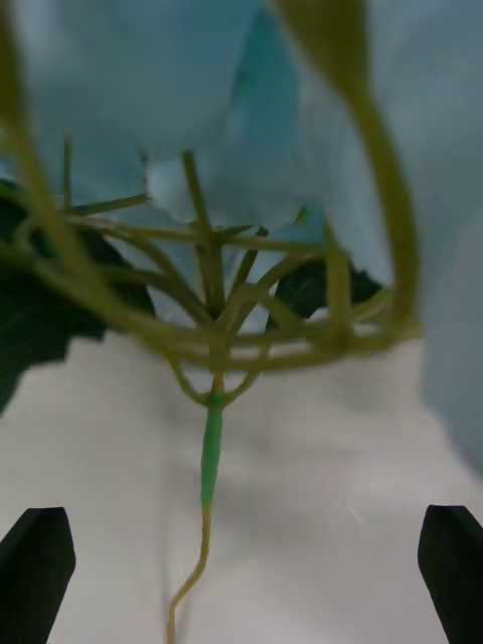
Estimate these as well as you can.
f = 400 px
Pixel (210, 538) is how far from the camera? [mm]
The depth is 168 millimeters.
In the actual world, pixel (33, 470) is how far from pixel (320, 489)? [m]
Looks like 0.128 meters.
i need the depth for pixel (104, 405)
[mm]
It's 152 millimeters away.
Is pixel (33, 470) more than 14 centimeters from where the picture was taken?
Yes
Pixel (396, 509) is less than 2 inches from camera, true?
No
